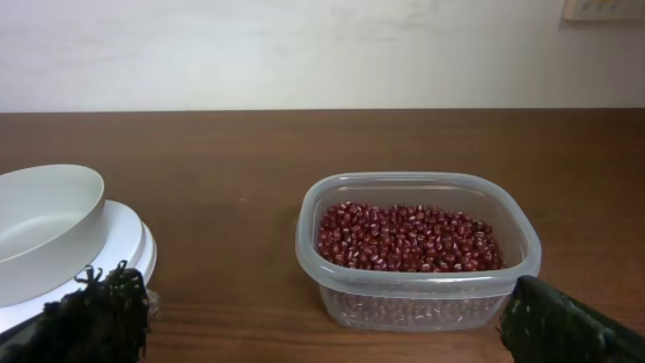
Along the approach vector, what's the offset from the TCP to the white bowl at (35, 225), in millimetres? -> 190 mm
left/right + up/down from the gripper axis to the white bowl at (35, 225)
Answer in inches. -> Left by 10.0 in; down by 4.6 in
